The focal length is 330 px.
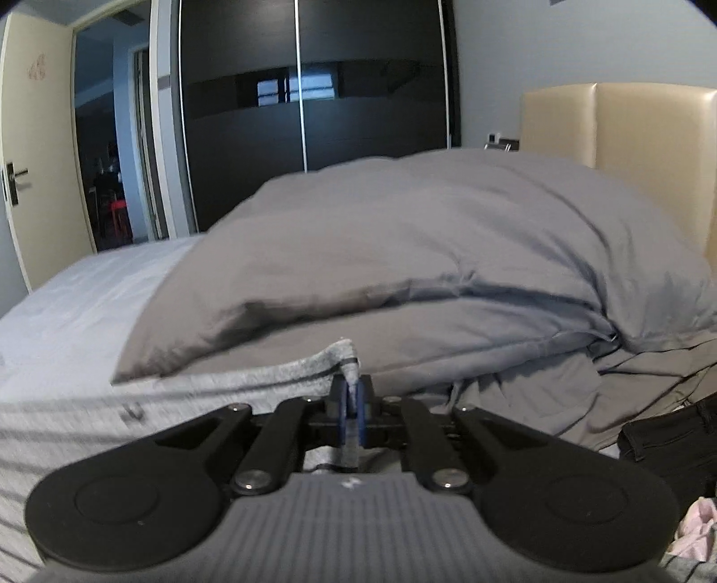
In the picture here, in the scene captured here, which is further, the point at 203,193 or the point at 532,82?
the point at 203,193

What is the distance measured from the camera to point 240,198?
6.594 feet

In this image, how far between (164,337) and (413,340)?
0.242 metres

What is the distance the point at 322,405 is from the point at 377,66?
7.204 ft

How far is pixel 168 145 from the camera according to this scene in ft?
5.658

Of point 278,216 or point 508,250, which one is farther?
point 278,216

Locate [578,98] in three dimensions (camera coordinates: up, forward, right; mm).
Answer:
(667, 762, 732)

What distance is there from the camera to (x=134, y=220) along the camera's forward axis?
9.516 feet

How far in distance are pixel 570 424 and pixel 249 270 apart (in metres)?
0.366

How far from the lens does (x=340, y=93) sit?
69.74 inches

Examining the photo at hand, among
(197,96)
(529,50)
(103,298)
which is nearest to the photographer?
(103,298)

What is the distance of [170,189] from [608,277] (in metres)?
2.264

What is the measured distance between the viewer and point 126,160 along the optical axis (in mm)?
2600

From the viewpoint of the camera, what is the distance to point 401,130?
1908 mm

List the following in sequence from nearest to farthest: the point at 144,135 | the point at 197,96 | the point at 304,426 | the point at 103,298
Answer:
the point at 304,426
the point at 103,298
the point at 197,96
the point at 144,135

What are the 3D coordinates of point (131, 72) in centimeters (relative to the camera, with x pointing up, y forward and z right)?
(227.5, 215.5, -222.3)

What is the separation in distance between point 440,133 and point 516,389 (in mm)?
2062

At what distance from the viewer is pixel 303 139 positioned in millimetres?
1882

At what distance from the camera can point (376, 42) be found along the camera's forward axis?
1.625m

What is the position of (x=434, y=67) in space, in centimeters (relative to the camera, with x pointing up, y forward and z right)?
(150.5, 172.5, 50.7)

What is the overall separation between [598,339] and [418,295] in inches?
10.96

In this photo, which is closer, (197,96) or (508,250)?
(508,250)

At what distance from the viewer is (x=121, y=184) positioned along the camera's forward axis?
2.844 m
